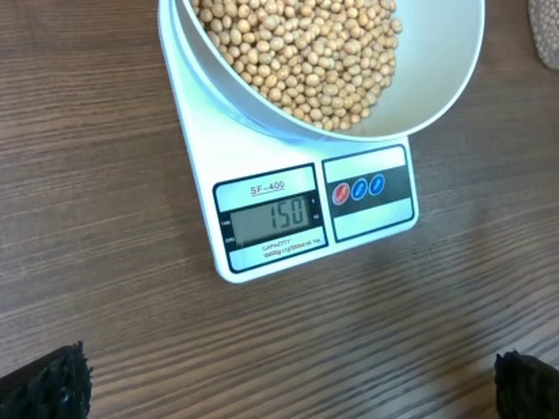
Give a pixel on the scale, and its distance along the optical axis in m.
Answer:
[305,250], 0.281 m

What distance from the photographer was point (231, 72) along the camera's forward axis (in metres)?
0.180

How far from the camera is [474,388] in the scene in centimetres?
34.0

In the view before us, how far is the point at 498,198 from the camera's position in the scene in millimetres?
362

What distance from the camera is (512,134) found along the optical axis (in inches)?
14.69

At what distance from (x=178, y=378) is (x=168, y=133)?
14.8cm

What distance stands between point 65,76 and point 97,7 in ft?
0.151

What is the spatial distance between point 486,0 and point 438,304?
265 mm

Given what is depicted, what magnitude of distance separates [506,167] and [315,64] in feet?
0.720

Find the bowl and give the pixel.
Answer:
(441,46)

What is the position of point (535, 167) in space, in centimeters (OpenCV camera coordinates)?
(22.9, -3.8, 38.1)

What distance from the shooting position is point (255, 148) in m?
0.266

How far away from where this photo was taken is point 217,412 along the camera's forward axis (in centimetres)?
27.0

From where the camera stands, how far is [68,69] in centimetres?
25.6

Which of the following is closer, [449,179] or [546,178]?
[449,179]

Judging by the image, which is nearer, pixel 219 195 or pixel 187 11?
pixel 187 11

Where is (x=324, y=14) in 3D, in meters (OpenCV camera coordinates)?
(0.026, -0.111, 0.250)

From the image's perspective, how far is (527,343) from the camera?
0.364 m

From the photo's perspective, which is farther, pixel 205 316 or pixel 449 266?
pixel 449 266
